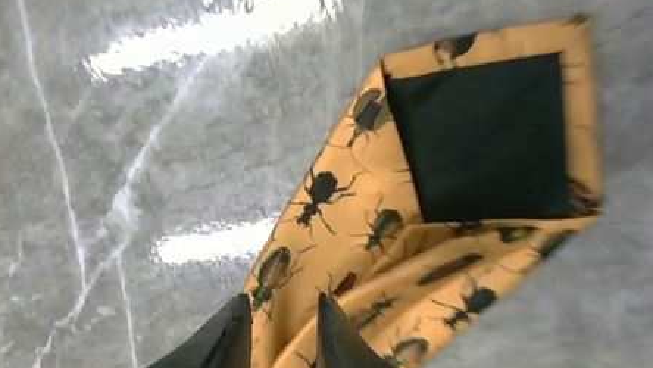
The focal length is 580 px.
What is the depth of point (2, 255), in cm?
26.3
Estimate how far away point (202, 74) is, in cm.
19.5
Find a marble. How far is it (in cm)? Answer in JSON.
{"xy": [130, 65], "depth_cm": 20.2}
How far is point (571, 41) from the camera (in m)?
0.154
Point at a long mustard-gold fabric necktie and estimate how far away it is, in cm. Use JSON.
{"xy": [456, 174], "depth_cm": 17.8}
